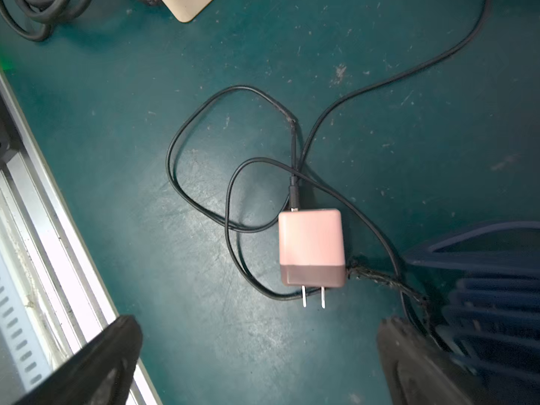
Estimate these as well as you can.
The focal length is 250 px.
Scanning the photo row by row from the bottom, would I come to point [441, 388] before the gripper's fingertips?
Yes.
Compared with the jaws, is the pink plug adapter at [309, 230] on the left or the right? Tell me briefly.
Right, as far as I can tell.
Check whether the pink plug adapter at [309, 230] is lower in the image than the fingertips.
No.
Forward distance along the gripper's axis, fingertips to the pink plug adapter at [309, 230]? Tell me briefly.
Something like 7.3 cm.
